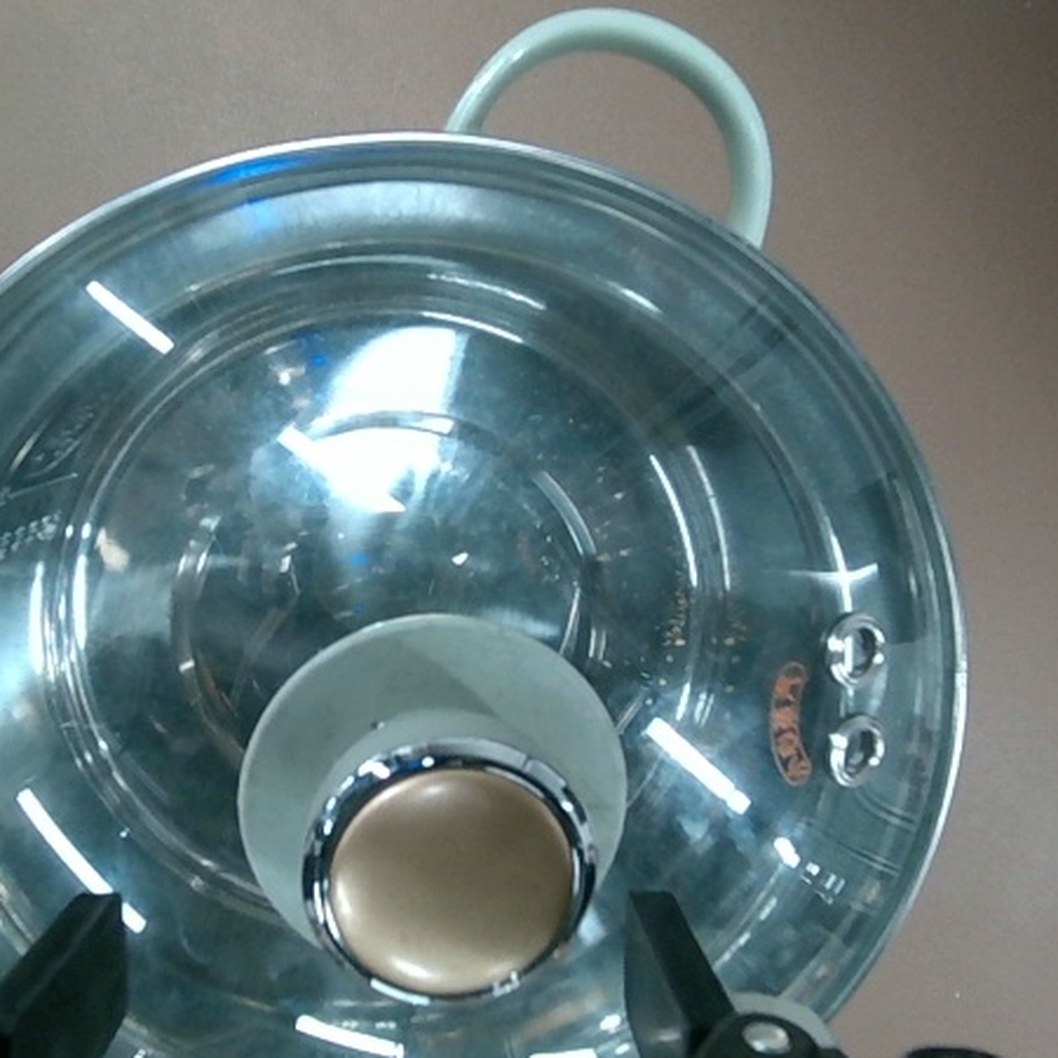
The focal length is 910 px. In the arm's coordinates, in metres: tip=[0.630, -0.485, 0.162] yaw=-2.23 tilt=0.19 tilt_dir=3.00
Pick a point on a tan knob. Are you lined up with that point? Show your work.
Tan knob: pixel (451, 873)
Spot straight below the gripper: (360, 630)
Error right in the image ~ 0.011 m
Error up in the image ~ 0.027 m, after correcting for the viewing angle (in raw pixels, the point is below the landing spot)
Image right, in the arm's axes = (cos(yaw), sin(yaw)) = (cos(-2.23), sin(-2.23)) = (-0.612, -0.790)
Image up, in the arm's axes = (-sin(yaw), cos(yaw)) = (0.790, -0.612)
Move = error right * image right + error up * image up = 0.011 * (-0.612, -0.790) + 0.027 * (0.790, -0.612) = (0.015, -0.025) m
Goal = tip + move = (0.630, -0.485) + (0.015, -0.025) = (0.645, -0.510) m
Distance to move = sqrt(0.015**2 + (-0.025)**2) = 0.029 m
Lined up (within 0.02 m)? 0.029 >= 0.02, so no
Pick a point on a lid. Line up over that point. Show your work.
Lid: pixel (315, 392)
Spot straight below the gripper: (360, 630)
Error right in the image ~ -0.008 m
Error up in the image ~ 0.089 m
Image right, in the arm's axes = (cos(yaw), sin(yaw)) = (cos(-2.23), sin(-2.23)) = (-0.612, -0.790)
Image up, in the arm's axes = (-sin(yaw), cos(yaw)) = (0.790, -0.612)
Move = error right * image right + error up * image up = -0.008 * (-0.612, -0.790) + 0.089 * (0.790, -0.612) = (0.075, -0.048) m
Goal = tip + move = (0.630, -0.485) + (0.075, -0.048) = (0.705, -0.533) m
Distance to move = sqrt(0.075**2 + (-0.048)**2) = 0.089 m
Lined up before moving (within 0.02 m)? 0.089 >= 0.02, so no
